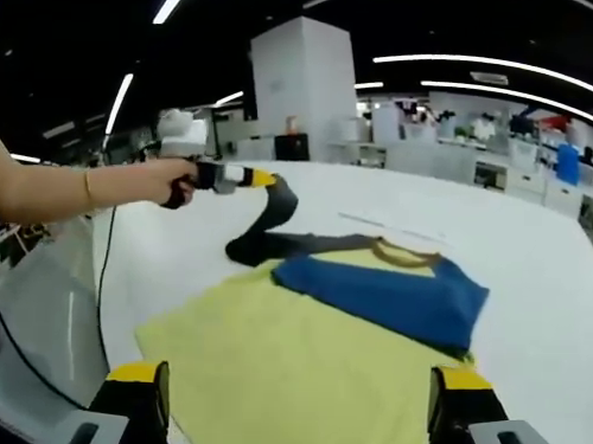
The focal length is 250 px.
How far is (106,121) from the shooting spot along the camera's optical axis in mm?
3961

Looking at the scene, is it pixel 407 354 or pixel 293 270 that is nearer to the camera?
pixel 407 354

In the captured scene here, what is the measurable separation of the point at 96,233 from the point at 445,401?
1.054m

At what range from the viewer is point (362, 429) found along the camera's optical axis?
0.496 ft

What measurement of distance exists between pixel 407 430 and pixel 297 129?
3.156 metres

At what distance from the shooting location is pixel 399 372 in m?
0.201

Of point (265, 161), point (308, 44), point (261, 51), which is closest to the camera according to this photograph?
point (265, 161)

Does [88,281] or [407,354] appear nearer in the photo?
[407,354]

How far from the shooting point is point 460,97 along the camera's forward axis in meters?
4.901

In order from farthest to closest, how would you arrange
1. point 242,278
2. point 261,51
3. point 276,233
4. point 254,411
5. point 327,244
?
1. point 261,51
2. point 276,233
3. point 327,244
4. point 242,278
5. point 254,411

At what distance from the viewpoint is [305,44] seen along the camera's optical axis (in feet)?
8.236

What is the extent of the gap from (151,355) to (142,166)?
236 millimetres

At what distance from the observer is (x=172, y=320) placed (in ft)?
0.992

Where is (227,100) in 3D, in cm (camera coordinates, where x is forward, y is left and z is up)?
(525.8, 159.0, 290.0)

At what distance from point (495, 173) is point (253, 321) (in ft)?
13.577

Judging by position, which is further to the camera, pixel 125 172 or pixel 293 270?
pixel 293 270

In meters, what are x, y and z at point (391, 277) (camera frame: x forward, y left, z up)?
(0.346, -0.141, -0.080)

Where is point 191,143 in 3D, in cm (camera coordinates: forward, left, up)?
(30.7, 13.9, 10.8)

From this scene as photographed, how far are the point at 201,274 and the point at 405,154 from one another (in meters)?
1.058

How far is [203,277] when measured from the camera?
1.323 feet

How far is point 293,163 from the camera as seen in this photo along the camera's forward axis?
4.823ft

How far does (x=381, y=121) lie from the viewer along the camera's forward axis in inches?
93.17

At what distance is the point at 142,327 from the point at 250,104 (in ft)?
12.158
